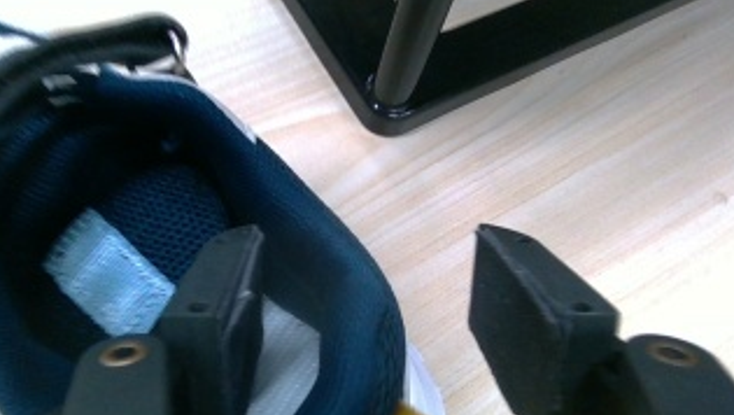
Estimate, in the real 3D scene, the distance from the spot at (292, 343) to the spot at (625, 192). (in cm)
15.2 centimetres
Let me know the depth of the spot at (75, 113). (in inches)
5.2 inches
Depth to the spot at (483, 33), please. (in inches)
8.7 inches
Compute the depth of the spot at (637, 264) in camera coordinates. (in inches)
8.1 inches
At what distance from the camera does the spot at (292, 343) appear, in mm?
155 millimetres
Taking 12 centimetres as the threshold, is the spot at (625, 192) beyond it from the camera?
yes
